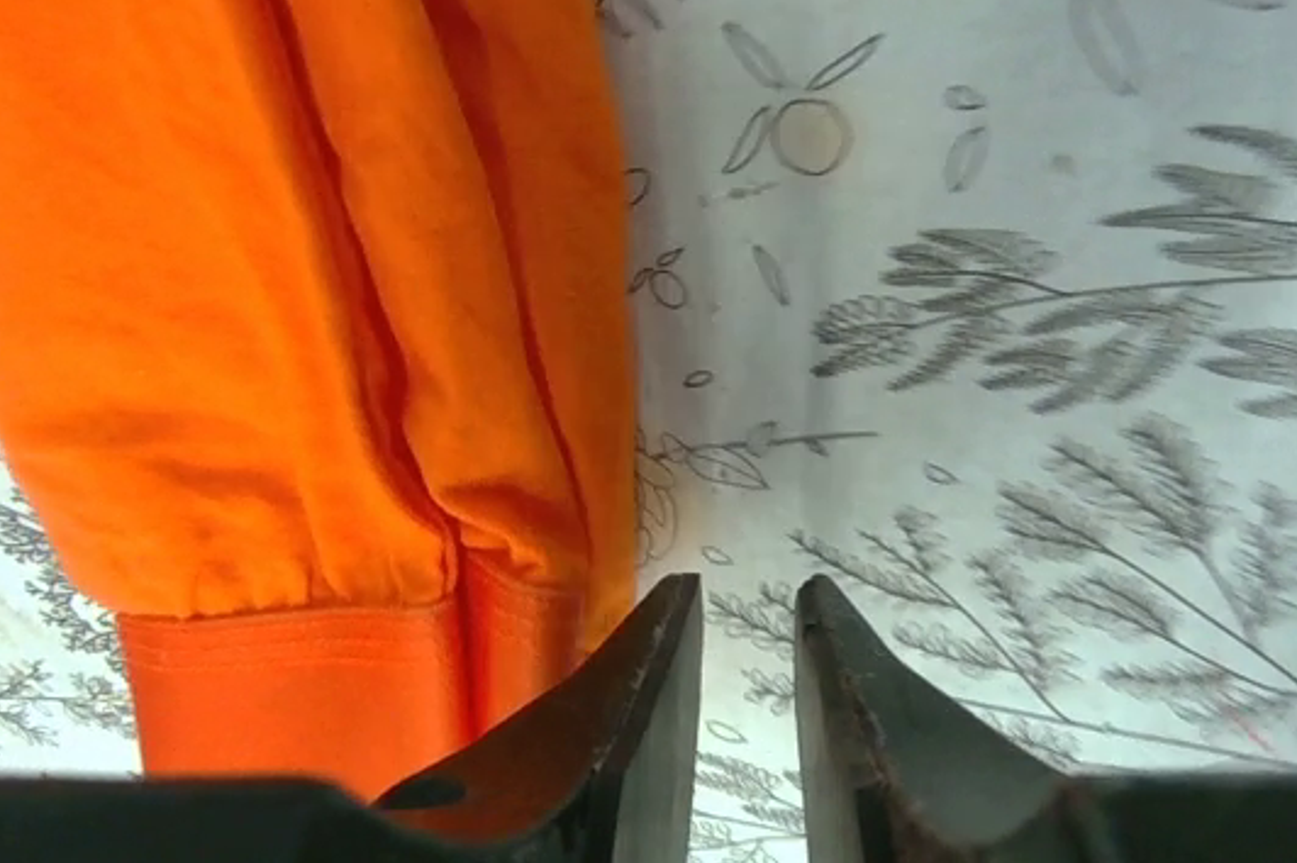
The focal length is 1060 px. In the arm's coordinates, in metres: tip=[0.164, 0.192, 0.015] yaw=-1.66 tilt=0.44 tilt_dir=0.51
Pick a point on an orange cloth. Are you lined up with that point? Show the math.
Orange cloth: at (235, 86)
Where the gripper would land: (768, 551)
Gap right in the image ≈ -0.052 m
Gap up in the image ≈ 0.071 m
Image right, in the arm's axes = (cos(yaw), sin(yaw)) = (cos(-1.66), sin(-1.66)) = (-0.089, -0.996)
Image up, in the arm's axes = (-sin(yaw), cos(yaw)) = (0.996, -0.089)
Move = gap right × image right + gap up × image up = -0.052 × (-0.089, -0.996) + 0.071 × (0.996, -0.089) = (0.075, 0.045) m
Goal = tip + move = (0.164, 0.192) + (0.075, 0.045) = (0.239, 0.237) m
Distance to move = √(0.075² + 0.045²) = 0.087 m
Lined up (within 0.02 m)? 0.087 ≥ 0.02, so no
